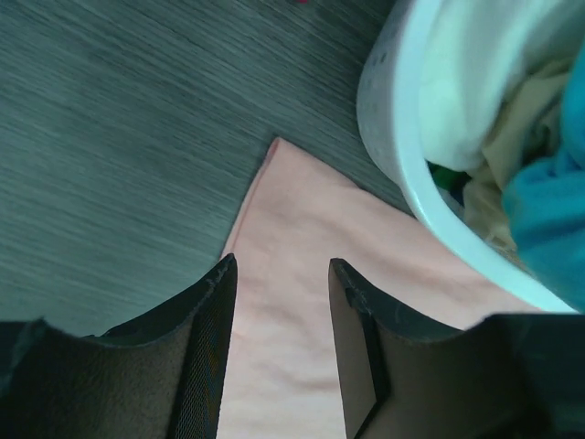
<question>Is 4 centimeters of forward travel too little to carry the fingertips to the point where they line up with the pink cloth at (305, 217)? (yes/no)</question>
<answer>yes</answer>
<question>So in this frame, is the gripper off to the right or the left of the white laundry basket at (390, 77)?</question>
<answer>left</answer>
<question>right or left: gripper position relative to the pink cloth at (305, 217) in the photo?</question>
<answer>left</answer>
